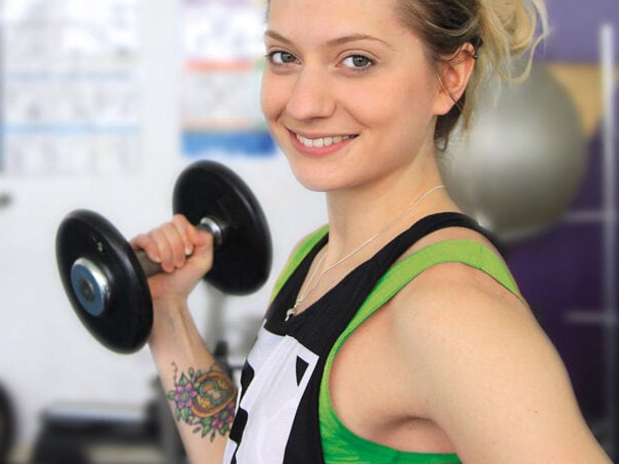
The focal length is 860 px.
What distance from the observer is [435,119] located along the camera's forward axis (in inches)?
31.0

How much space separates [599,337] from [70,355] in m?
1.63

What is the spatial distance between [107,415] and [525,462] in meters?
2.08

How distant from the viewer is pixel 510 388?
52cm

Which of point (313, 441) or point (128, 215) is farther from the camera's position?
point (128, 215)

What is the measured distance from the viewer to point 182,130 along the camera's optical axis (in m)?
2.63

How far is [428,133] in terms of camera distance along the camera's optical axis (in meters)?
0.77

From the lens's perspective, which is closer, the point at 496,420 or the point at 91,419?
the point at 496,420

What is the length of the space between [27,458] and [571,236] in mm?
1817

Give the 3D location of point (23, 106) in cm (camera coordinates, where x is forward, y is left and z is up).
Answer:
(265, 89, 39)

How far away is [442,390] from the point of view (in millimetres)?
551

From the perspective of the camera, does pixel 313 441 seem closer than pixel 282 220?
Yes

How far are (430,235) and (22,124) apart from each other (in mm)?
2245

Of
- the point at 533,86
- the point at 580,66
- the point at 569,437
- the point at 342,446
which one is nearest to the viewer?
the point at 569,437

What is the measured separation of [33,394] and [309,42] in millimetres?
2316

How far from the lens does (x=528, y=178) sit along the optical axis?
2.09 metres

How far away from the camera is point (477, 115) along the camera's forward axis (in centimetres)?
87

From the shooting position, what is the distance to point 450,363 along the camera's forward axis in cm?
55

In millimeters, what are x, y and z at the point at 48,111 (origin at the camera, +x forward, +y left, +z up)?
(2647, 816, 378)

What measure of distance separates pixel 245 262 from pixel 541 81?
1334mm

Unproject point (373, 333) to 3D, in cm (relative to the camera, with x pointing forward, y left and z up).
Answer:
(64, -5, -8)

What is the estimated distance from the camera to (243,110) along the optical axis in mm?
2613

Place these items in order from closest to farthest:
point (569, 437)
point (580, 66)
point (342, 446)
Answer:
point (569, 437), point (342, 446), point (580, 66)
